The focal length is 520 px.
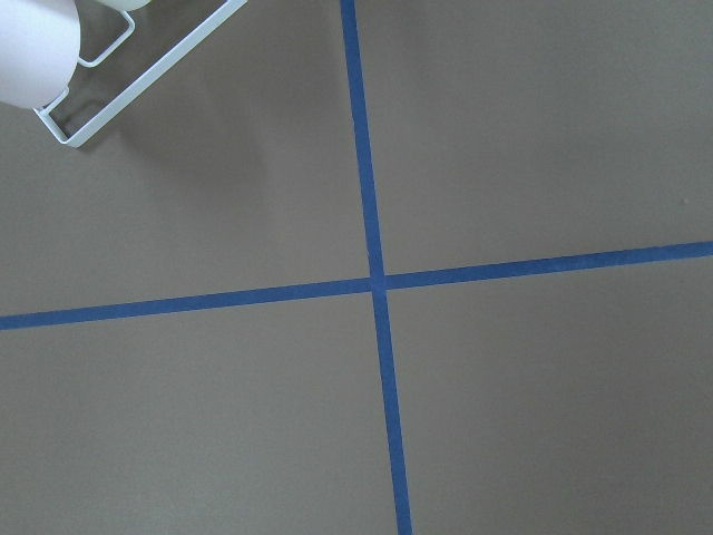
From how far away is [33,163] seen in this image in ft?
1.23

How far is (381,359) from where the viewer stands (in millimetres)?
359

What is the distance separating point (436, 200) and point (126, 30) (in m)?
0.24

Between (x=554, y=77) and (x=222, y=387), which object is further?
(x=222, y=387)

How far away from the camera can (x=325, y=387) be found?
1.192ft

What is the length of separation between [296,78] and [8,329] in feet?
0.92

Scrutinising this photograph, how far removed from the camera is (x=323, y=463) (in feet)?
1.20

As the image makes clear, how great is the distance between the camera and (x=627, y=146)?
0.34m

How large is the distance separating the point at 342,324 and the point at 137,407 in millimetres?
162

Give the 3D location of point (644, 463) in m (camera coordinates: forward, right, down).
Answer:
(0.348, 0.193, 0.130)

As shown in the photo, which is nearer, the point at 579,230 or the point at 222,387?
the point at 579,230

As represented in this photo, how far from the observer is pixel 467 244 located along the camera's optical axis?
0.35 metres

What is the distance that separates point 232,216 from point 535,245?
208mm

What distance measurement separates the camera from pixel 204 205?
36.4cm

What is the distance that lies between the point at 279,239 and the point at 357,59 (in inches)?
5.24

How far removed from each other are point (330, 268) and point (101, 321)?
171 mm

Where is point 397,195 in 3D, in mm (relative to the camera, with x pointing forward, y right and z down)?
(353, 27, -51)

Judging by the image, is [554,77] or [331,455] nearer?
[554,77]

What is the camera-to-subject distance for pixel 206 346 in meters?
0.37

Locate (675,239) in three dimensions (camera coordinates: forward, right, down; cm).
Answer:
(33.9, 20.9, -2.1)

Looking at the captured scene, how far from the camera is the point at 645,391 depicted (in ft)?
1.13
